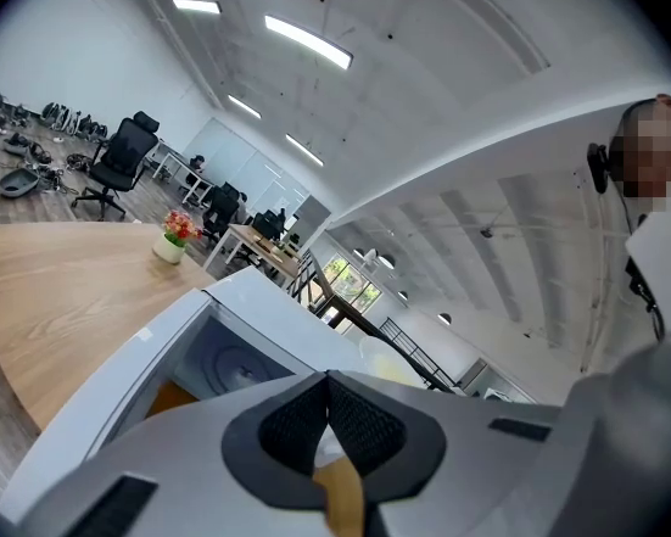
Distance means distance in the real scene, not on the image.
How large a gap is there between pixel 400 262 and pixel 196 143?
7.07m

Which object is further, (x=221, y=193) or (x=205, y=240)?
(x=205, y=240)

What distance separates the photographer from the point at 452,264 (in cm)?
428.1

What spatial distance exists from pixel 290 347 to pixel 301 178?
5214mm

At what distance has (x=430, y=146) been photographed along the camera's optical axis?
237.1 cm

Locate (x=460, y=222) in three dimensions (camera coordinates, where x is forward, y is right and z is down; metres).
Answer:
(3.188, 2.427, -0.907)

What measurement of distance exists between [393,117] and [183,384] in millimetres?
3542

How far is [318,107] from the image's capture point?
122.09 inches

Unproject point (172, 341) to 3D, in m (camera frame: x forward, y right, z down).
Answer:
(0.129, -0.153, 0.068)

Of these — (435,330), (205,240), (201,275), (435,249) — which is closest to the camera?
(201,275)

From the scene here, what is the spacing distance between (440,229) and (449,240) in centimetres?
33.0

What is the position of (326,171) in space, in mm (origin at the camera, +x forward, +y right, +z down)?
(4769, -208, -2694)

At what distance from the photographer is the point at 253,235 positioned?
2147mm

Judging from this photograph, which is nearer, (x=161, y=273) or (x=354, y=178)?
(x=161, y=273)

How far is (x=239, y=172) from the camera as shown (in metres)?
4.28

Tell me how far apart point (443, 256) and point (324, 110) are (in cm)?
427.3

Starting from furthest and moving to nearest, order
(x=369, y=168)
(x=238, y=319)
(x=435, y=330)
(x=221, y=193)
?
(x=435, y=330) → (x=369, y=168) → (x=221, y=193) → (x=238, y=319)

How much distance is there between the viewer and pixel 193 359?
0.30 meters

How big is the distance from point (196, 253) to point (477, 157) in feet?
10.17

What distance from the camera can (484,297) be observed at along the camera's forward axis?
4052 mm

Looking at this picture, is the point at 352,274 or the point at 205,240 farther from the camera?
the point at 352,274

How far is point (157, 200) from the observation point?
2.36 metres

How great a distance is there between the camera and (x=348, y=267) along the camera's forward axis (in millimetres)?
5734
